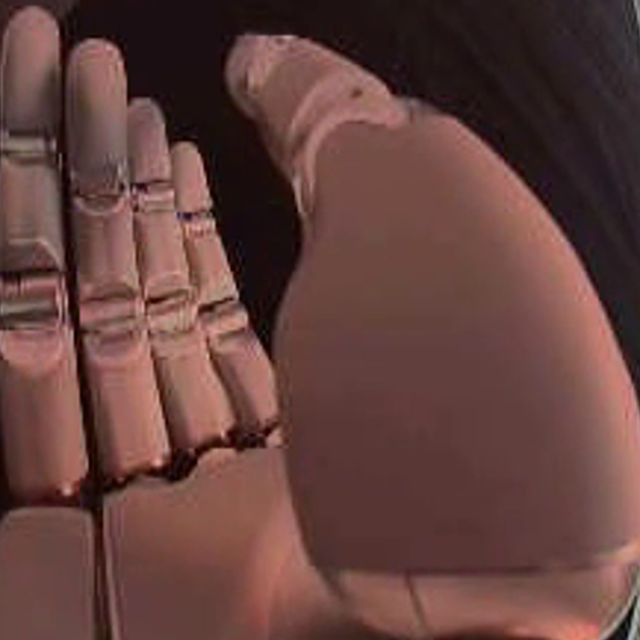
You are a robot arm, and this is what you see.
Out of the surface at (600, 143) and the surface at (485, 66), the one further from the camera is the surface at (600, 143).
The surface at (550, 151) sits 1.11 metres from the camera.
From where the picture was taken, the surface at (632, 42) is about 1.68 metres away.
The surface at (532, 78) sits 1.11 metres from the camera.
